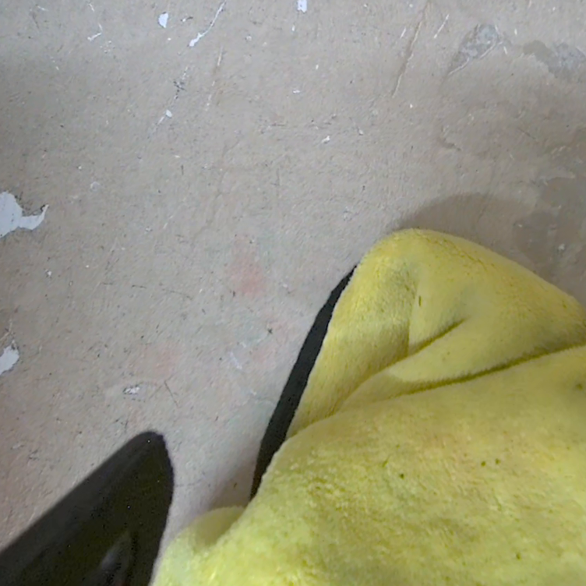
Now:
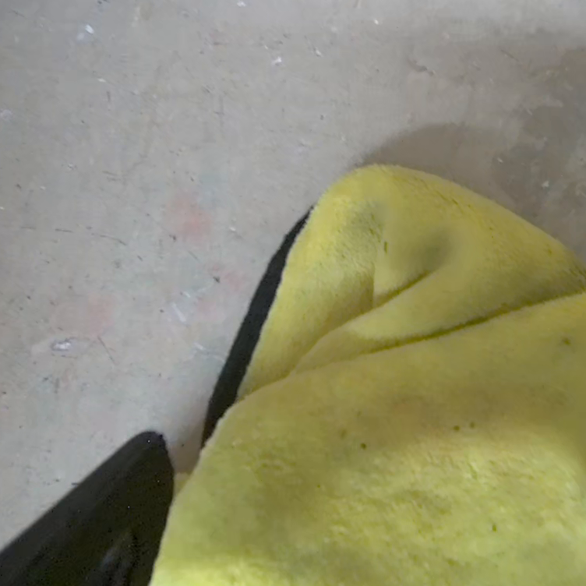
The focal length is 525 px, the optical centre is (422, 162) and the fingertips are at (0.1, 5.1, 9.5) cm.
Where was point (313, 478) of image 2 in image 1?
[358, 502]
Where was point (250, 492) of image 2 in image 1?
[306, 510]
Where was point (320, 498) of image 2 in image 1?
[364, 520]
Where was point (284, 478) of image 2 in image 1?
[334, 501]
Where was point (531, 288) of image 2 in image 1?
[548, 339]
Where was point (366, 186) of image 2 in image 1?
[402, 247]
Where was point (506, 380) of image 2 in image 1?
[527, 421]
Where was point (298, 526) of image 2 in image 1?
[346, 543]
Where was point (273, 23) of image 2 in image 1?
[323, 107]
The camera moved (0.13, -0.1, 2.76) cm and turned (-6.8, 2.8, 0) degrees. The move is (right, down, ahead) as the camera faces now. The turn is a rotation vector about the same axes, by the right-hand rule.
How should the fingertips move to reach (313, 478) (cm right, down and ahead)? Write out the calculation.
Same point in image 1: (358, 502)
Lens distortion: small
Corrected for the turn = (358, 502) rotated by (6.8, -2.8, 0) degrees = (337, 421)
Parallax in y = 421 - 478 = -57 px
Pixels from centre = 421 - 162 = 259 px
Depth = (focal length * move down - pixels from centre * move ahead) / parallax = (525 * (-0.1) - 259 * 2.76) / (-57) = (-52.5 - 714.84) / (-57) = -767.34 / (-57) = 13.5 cm
Right of the camera ~ -2.8 cm
Down from the camera ~ 7.6 cm
Offset = (right, down, depth) - fingertips = (-2.8, 7.6, 13.5) - (0.1, 5.1, 9.5) = (-2.9, 2.5, 4.0) cm
Between the fingers? no
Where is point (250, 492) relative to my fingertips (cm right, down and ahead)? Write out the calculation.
Same point in image 1: (306, 510)
Lens distortion: small
Corrected for the turn = (306, 510) rotated by (6.8, -2.8, 0) degrees = (288, 430)
Parallax in y = 430 - 492 = -62 px
Pixels from centre = 430 - 162 = 268 px
Depth = (focal length * move down - pixels from centre * move ahead) / parallax = (525 * (-0.1) - 268 * 2.76) / (-62) = (-52.5 - 739.68) / (-62) = -792.18 / (-62) = 12.8 cm
Right of the camera ~ -4.2 cm
Down from the camera ~ 7.5 cm
Offset = (right, down, depth) - fingertips = (-4.2, 7.5, 12.8) - (0.1, 5.1, 9.5) = (-4.3, 2.4, 3.3) cm
Between the fingers? no
